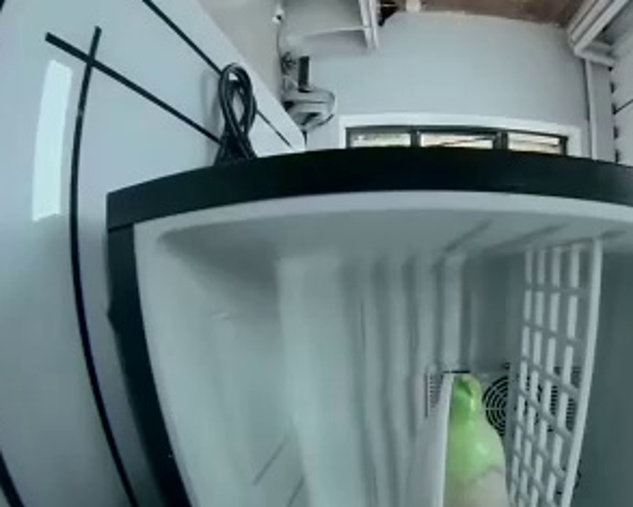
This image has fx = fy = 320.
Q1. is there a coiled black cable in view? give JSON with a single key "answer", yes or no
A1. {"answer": "yes"}

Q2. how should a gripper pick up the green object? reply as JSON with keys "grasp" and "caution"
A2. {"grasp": "close gently around the narrow end", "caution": "avoid hitting the white panels on either side"}

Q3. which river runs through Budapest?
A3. The Danube

Q4. Is the spot seen at (472,434) nearer than 60 mm to the camera or not? Answer in JSON.
A4. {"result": false}

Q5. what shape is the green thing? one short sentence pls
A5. It's narrow and rounded at one end and widens out like a bottle or pear.

